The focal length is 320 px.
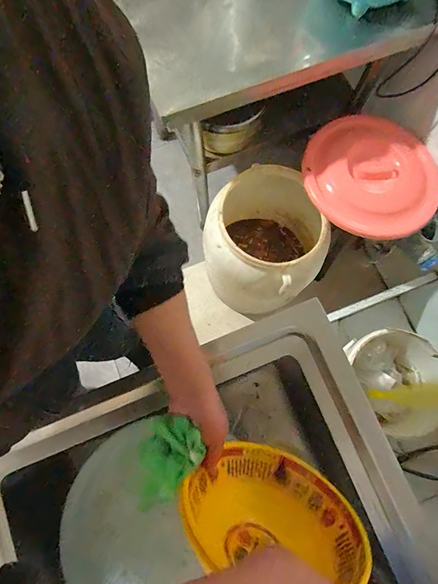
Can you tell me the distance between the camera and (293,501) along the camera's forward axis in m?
0.44

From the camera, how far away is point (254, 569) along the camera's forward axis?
26.3 cm

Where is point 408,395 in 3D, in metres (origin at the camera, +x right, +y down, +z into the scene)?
(0.567, 0.309, 0.940)

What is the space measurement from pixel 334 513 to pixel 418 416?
2.148ft

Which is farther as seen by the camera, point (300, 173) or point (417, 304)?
point (417, 304)

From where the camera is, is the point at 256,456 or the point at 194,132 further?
the point at 194,132

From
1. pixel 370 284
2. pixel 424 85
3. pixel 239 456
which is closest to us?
pixel 239 456

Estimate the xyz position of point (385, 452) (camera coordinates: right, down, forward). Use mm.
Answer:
(258, 248, 483)

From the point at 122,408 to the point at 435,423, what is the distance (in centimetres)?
87.3

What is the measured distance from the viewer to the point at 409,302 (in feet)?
3.60

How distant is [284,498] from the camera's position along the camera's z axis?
0.45 metres

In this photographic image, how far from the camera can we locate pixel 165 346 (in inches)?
16.60

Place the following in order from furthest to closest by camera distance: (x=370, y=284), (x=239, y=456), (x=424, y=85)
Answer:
(x=370, y=284) > (x=424, y=85) > (x=239, y=456)

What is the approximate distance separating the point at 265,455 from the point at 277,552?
0.702 feet

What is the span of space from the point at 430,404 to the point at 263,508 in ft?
2.36

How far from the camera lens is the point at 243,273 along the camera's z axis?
90.4 centimetres

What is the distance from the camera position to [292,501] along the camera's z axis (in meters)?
0.44

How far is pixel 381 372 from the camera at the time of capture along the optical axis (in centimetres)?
99.2

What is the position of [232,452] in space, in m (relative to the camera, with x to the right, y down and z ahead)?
(0.021, 0.239, 0.471)

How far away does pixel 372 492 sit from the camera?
0.48 meters

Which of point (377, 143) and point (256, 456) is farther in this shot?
point (377, 143)

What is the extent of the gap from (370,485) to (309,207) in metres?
0.86

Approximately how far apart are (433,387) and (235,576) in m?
0.88
